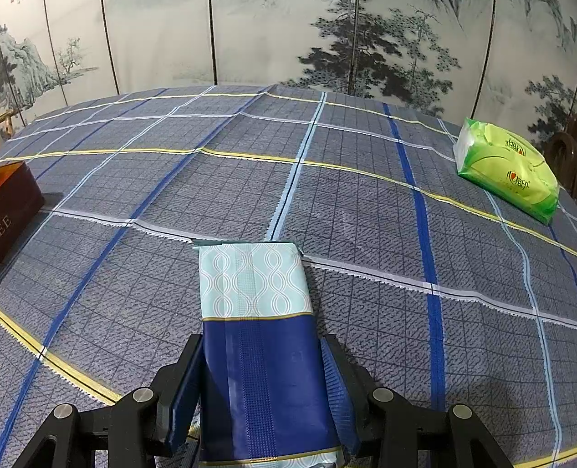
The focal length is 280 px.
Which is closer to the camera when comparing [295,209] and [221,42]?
[295,209]

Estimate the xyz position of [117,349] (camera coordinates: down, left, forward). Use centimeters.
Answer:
(5.6, 8.5, 11.3)

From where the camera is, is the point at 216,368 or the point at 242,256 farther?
the point at 242,256

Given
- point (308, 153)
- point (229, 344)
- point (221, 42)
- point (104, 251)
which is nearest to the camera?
point (229, 344)

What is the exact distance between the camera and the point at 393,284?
15.4 centimetres

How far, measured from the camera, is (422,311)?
0.464 feet

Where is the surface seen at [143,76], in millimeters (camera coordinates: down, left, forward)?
(-697, 586, 941)

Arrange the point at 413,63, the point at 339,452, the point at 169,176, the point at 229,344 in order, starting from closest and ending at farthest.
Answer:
the point at 339,452 < the point at 229,344 < the point at 169,176 < the point at 413,63

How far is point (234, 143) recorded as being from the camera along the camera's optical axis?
0.273m

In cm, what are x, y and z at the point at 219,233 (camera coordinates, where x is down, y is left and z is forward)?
(-0.1, 4.4, 17.7)

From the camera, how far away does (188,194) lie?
0.678 ft

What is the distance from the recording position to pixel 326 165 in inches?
9.75

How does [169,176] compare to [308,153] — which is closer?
[169,176]

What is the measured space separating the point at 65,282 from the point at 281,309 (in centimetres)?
14.3

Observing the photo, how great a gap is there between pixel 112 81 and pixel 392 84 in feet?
3.820

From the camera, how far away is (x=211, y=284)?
125 mm

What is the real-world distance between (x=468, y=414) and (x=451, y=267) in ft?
0.414

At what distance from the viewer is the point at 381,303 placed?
145 millimetres

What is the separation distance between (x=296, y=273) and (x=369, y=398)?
0.075m

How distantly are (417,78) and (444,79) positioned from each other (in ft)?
0.345

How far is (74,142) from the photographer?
12.24 inches

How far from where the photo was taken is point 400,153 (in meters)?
0.286

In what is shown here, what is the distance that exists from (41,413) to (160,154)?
0.249 meters
